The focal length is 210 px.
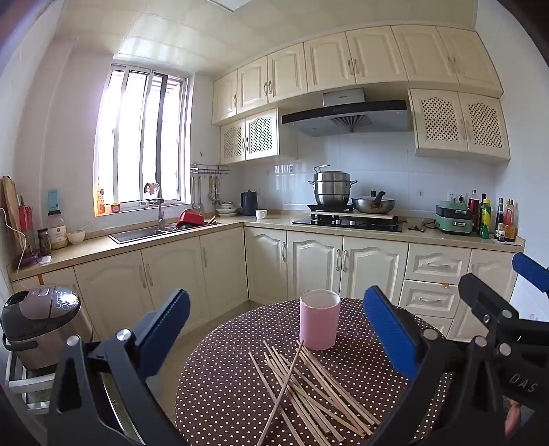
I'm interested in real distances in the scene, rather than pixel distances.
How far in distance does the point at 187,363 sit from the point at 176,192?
1.841 m

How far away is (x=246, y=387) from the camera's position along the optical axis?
0.288 meters

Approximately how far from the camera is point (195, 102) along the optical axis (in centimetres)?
175.7

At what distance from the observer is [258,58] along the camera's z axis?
149.9 cm

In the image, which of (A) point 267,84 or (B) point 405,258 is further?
(A) point 267,84

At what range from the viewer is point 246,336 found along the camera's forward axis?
17.24 inches

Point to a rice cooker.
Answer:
(37, 318)

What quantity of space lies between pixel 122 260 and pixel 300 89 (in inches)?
65.56

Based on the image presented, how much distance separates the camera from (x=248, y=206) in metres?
2.025

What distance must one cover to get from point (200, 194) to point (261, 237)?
836 mm

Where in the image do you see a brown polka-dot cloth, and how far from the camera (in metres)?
[223,387], 0.284 metres

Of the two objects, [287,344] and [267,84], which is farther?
[267,84]

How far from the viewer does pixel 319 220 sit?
5.073 ft

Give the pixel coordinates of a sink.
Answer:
[144, 233]

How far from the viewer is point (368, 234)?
3.764 feet

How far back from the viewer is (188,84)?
1702 millimetres

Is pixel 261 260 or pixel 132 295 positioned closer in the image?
pixel 132 295

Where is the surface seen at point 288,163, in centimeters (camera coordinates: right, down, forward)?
(11.6, -66.4, 203.7)

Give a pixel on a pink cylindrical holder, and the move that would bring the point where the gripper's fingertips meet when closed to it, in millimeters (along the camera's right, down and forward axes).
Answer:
(319,318), offset (83, 134, 239)

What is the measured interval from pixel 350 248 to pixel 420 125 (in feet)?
3.176

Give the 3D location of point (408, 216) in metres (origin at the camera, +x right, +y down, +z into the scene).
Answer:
(1.054, -0.104, 1.448)
